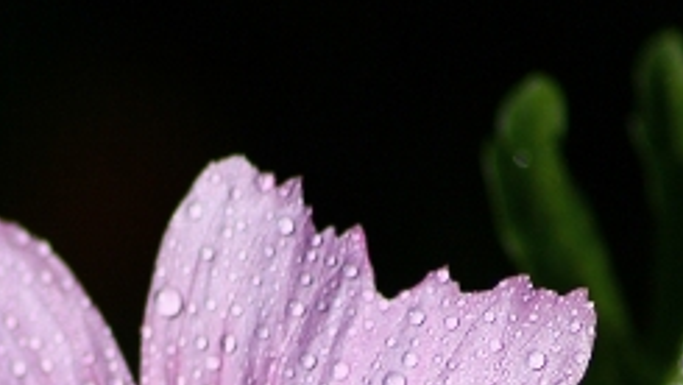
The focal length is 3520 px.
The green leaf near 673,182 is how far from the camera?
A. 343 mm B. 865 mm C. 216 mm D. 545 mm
C. 216 mm
